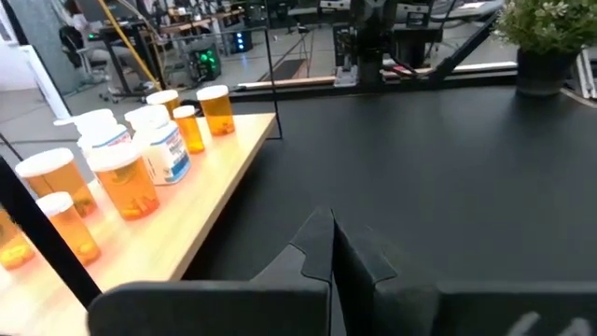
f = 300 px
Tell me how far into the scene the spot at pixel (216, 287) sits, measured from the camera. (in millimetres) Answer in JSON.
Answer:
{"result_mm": 36}
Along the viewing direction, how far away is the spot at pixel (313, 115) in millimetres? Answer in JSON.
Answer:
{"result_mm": 614}
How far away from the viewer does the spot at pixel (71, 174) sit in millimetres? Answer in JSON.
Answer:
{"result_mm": 300}
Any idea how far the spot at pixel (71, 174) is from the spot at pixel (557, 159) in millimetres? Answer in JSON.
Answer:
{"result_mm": 560}
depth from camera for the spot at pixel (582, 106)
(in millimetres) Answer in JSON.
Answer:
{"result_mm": 488}
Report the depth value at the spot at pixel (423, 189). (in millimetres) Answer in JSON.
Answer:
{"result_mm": 361}
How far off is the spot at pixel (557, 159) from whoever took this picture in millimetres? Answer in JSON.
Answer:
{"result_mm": 377}
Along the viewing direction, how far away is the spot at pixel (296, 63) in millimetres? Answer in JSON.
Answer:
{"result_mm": 4246}
